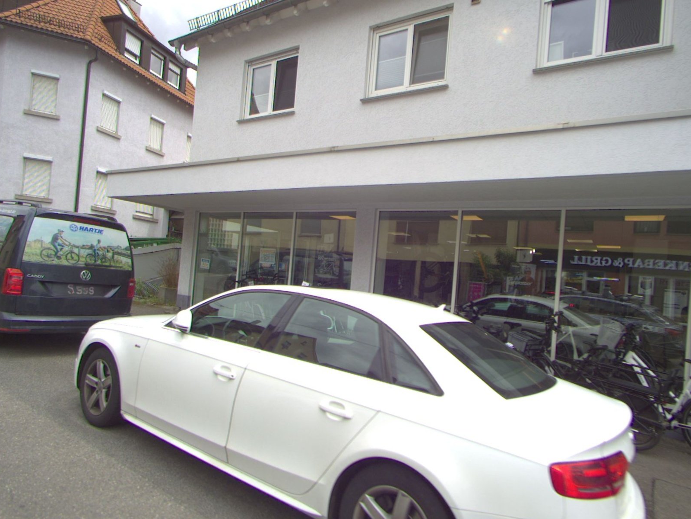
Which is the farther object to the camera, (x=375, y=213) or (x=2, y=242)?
(x=375, y=213)

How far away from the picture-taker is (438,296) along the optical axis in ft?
40.0

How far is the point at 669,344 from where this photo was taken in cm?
929

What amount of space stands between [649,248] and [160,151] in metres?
19.4

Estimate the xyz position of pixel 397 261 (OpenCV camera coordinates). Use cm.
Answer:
(312, 16, 2558)

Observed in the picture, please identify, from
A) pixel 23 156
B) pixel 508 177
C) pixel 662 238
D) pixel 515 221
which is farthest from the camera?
pixel 23 156

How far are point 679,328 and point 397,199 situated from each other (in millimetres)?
7441

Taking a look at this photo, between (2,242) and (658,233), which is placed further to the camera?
(658,233)

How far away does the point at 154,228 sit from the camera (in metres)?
20.0

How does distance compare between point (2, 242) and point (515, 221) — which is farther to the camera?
point (515, 221)

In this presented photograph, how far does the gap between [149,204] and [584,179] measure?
892 cm

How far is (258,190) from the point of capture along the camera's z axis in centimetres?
678

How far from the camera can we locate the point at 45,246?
5.34 m

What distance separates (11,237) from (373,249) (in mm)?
4903

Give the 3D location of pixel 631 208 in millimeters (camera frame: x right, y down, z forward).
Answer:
(3600, -611, 5300)

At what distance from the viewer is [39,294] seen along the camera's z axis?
207 inches

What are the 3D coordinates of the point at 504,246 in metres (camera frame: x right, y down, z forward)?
(5.29, -0.40, 14.08)

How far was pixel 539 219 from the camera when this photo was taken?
27.1 ft

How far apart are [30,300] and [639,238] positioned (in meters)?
11.5

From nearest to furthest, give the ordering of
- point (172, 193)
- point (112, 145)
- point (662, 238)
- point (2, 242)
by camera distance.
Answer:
point (2, 242), point (172, 193), point (662, 238), point (112, 145)

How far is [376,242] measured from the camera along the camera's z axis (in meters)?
7.28

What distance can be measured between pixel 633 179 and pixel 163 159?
20025mm

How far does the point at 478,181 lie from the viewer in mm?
4884
